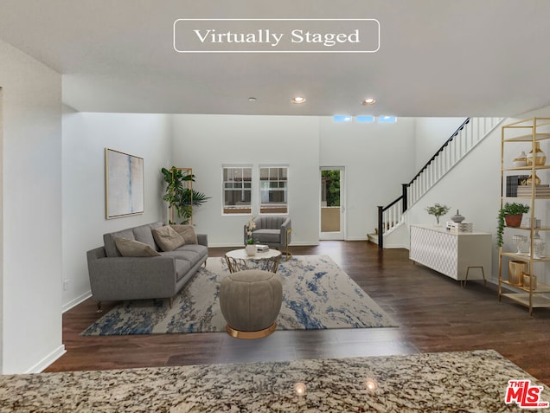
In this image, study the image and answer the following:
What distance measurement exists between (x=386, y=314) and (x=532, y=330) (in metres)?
1.40

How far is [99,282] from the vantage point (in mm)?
3322

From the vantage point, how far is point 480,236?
14.5 feet

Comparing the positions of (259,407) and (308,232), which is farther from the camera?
(308,232)

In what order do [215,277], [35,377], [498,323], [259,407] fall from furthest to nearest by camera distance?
[215,277] > [498,323] > [35,377] > [259,407]

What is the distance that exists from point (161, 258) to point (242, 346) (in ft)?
4.75

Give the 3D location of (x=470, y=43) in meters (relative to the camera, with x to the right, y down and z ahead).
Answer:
(1.36, -1.13, 2.03)

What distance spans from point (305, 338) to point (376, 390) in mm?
2267

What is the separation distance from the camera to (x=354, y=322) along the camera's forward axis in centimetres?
310

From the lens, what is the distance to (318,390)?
68 centimetres

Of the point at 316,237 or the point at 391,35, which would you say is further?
the point at 316,237

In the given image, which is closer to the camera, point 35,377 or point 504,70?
point 35,377

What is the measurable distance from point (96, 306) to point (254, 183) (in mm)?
4884

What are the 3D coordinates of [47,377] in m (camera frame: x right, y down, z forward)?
(-0.60, 0.45, 0.77)

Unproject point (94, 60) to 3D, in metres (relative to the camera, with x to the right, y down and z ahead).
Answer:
(-1.42, -1.15, 2.30)

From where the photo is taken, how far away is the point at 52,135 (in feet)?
8.05

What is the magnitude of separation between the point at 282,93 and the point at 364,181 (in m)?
6.10

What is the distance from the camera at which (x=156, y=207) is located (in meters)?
6.54

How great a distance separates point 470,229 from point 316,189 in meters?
3.81

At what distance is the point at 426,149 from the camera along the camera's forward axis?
26.0ft

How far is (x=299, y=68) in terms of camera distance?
2.44 m

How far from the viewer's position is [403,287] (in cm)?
429

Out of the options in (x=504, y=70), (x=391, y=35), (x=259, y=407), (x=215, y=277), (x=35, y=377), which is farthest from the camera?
(x=215, y=277)
